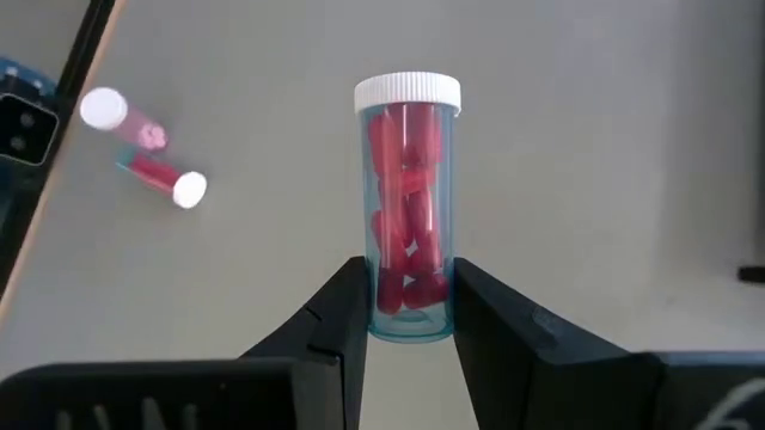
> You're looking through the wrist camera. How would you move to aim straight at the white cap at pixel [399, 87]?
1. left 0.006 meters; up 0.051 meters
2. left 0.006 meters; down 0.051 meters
1. left 0.006 meters; up 0.051 meters
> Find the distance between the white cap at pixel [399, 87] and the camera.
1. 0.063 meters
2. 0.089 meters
2. 0.089 meters
